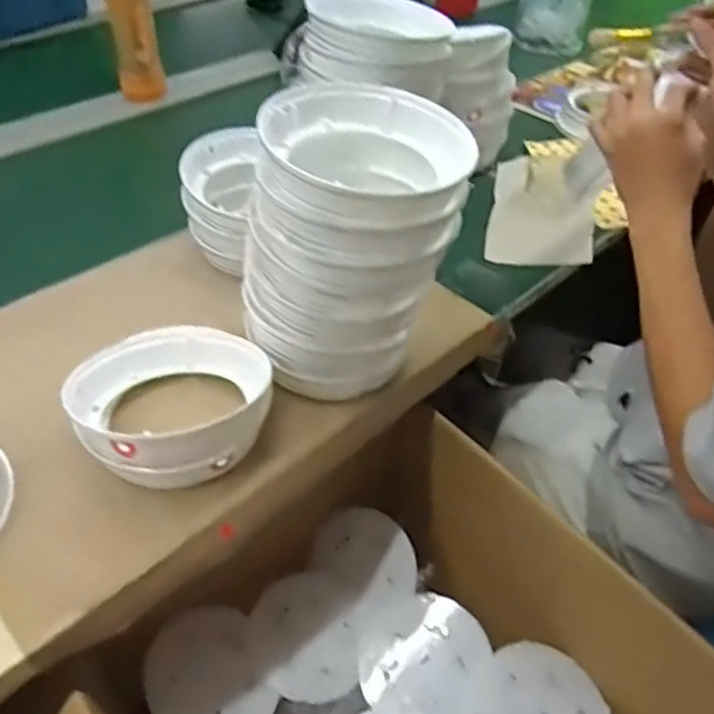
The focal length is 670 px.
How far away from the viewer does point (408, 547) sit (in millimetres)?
726

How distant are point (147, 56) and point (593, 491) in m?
0.834

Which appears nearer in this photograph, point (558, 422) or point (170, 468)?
point (170, 468)

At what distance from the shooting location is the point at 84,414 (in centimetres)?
53.1

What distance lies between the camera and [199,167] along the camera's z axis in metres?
0.716

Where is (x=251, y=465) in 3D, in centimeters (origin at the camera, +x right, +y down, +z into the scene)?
(-8.6, 8.9, 54.7)

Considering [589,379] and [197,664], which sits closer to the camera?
[197,664]

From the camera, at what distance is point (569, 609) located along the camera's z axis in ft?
2.158

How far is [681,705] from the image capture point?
21.88 inches

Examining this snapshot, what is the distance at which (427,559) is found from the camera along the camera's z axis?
30.92 inches

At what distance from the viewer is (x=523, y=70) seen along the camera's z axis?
1.331 metres

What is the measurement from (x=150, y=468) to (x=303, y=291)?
0.174 metres

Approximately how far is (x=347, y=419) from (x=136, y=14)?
687 millimetres

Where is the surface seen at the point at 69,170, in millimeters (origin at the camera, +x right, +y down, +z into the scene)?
(-443, -288, 1034)

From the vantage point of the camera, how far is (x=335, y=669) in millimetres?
674

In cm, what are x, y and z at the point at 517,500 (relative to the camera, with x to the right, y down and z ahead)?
(15.9, 14.2, 66.5)

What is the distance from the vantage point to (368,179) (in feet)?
1.769

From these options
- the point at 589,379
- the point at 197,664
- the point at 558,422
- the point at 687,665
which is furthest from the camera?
the point at 589,379

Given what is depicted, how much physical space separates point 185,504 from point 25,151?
2.251ft

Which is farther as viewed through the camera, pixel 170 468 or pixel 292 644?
pixel 292 644

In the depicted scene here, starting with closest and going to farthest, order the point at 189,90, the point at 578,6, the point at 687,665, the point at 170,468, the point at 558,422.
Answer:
1. the point at 170,468
2. the point at 687,665
3. the point at 558,422
4. the point at 189,90
5. the point at 578,6

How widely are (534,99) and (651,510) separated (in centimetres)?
69.6

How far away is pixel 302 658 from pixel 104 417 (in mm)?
321
